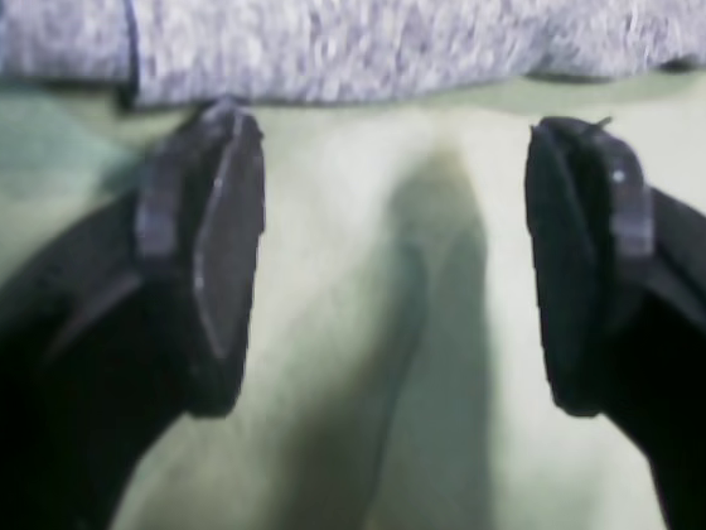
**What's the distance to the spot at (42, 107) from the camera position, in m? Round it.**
Roughly 0.10 meters

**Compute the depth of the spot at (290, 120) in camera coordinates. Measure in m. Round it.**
Roughly 0.12 meters

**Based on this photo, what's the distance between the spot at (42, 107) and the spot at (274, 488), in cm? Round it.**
Roughly 7 centimeters

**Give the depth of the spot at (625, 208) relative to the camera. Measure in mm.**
Roughly 77 millimeters

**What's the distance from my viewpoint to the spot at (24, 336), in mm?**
Roughly 69 millimeters

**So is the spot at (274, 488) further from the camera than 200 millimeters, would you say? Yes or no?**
No

